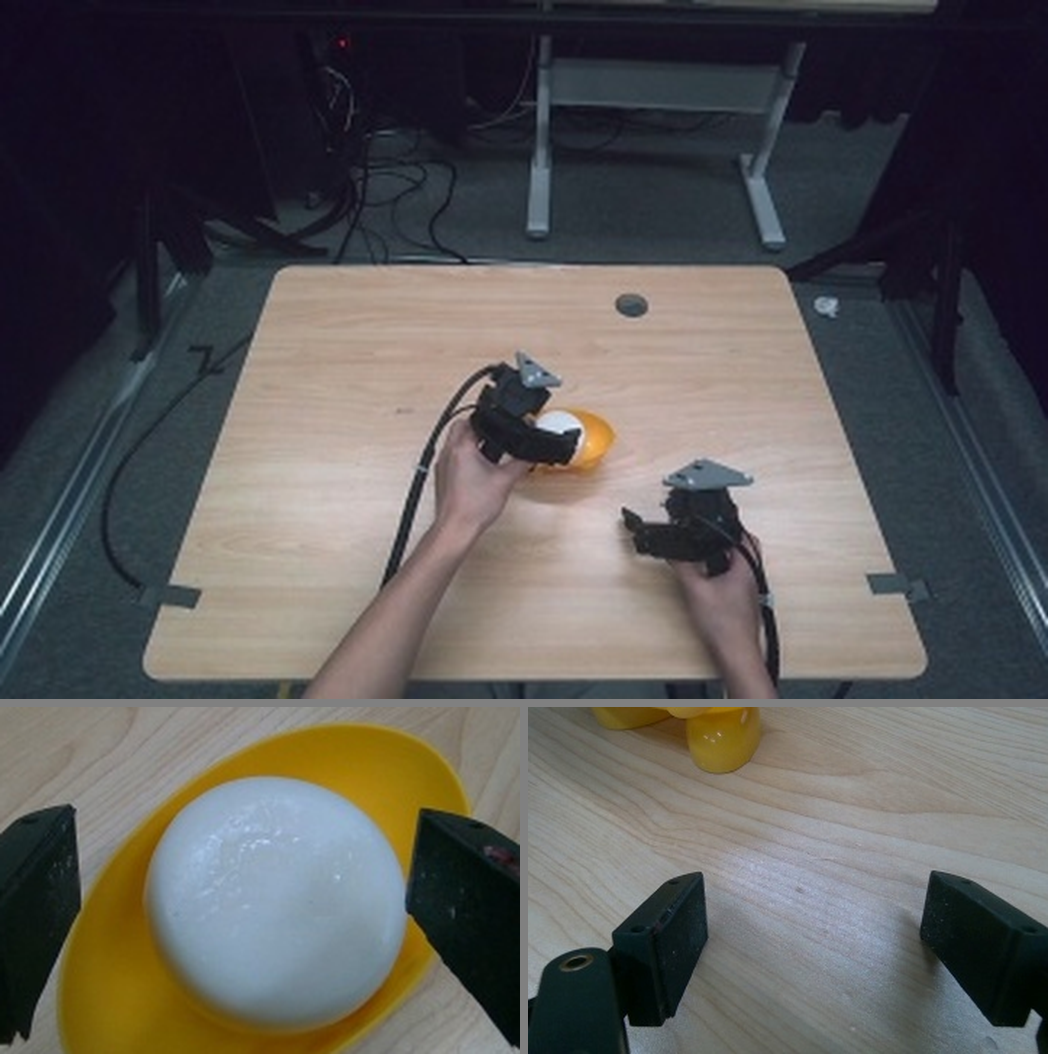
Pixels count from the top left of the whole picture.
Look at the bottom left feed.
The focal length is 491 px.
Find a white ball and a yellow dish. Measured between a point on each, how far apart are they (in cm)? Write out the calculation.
White ball: pixel (275, 899), depth: about 11.3 cm
Yellow dish: pixel (113, 989), depth: about 12.4 cm
Offset across the image: about 4.7 cm
Depth offset = 12.4 - 11.3 = 1.1 cm
Straight-line distance = sqrt(offset across the image^2 + depth offset^2) = sqrt(4.7^2 + 1.1^2) = 4.8 cm
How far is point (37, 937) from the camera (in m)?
0.08
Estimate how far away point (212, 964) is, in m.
0.11
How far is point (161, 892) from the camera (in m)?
0.11
